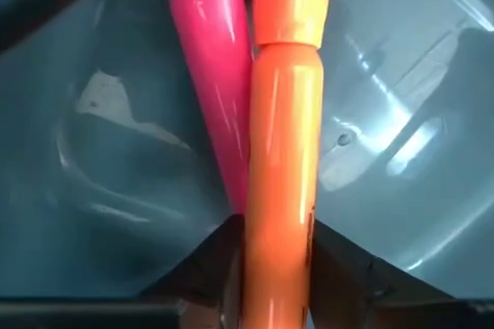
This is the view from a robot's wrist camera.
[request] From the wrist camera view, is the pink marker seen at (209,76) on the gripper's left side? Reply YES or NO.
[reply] YES
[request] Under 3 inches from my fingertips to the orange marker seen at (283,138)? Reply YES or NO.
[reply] YES
